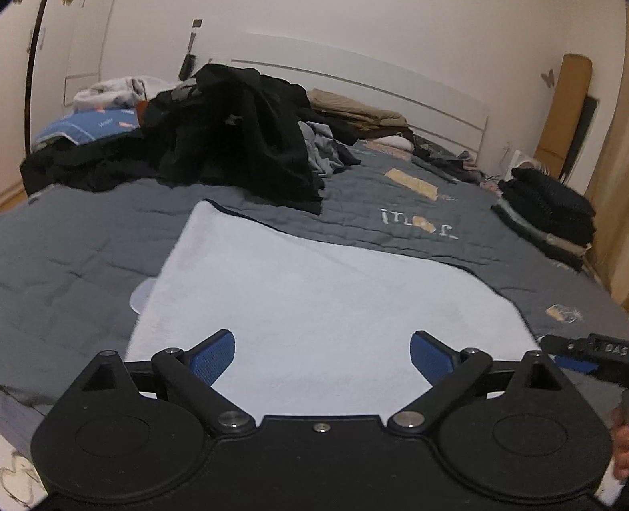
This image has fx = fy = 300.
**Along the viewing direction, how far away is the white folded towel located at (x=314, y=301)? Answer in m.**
0.292

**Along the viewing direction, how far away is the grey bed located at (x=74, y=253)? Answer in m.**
0.289

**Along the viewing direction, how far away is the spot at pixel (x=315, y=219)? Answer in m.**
0.520

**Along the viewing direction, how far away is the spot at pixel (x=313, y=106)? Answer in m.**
1.370

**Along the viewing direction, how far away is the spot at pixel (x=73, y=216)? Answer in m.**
0.349

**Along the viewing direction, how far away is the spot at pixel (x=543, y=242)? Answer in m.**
0.710

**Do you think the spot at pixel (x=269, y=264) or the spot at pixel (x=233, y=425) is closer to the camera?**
spot at pixel (x=233, y=425)

